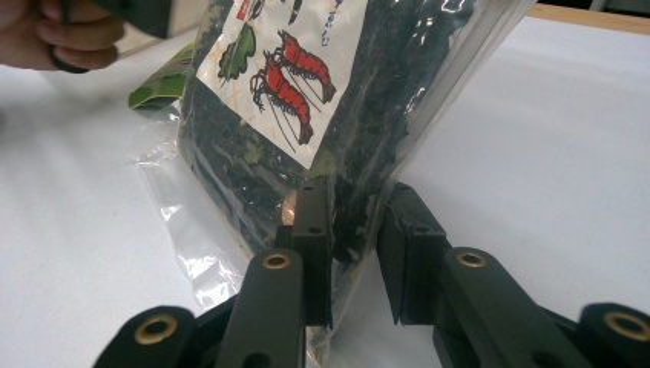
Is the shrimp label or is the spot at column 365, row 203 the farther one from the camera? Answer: the shrimp label
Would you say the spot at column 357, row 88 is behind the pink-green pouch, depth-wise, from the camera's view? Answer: no pink-green pouch visible
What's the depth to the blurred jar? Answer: not in the image
